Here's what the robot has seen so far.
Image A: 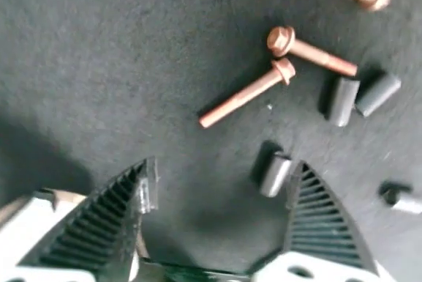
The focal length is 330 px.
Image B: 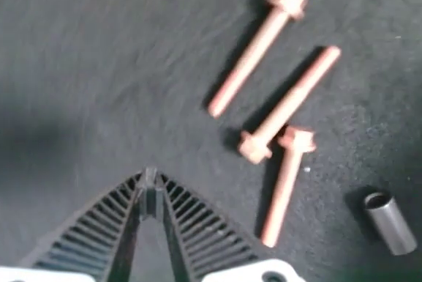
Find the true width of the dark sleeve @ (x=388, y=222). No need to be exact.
18 millimetres.
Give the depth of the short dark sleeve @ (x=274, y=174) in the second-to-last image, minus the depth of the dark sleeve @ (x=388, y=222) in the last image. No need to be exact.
66 millimetres.
